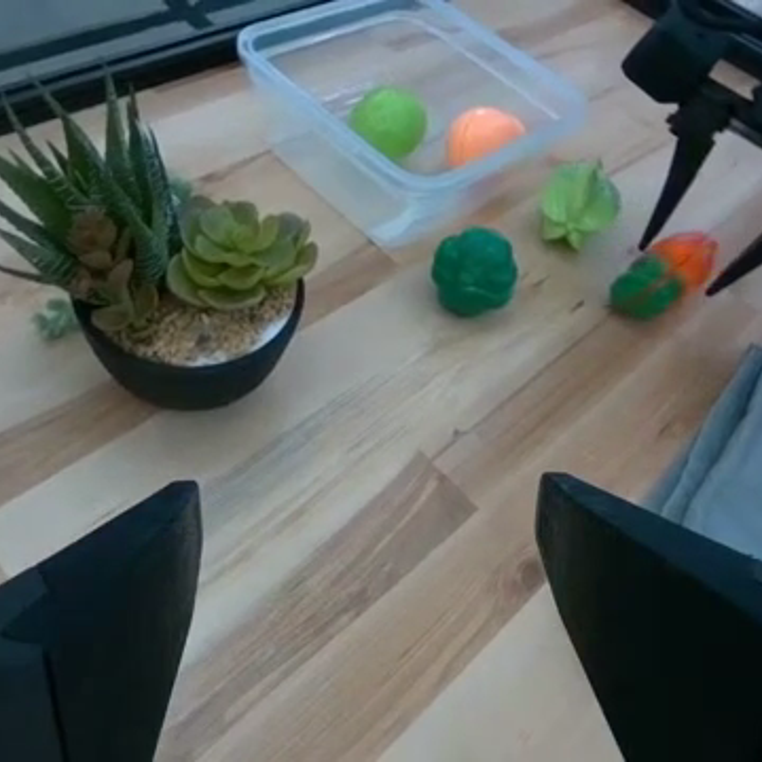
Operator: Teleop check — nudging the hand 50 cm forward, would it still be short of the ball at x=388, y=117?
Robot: No.
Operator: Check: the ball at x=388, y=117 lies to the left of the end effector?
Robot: No.
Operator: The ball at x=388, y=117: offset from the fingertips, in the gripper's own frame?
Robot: Right by 4.3 cm; up by 6.9 cm; forward by 36.9 cm.
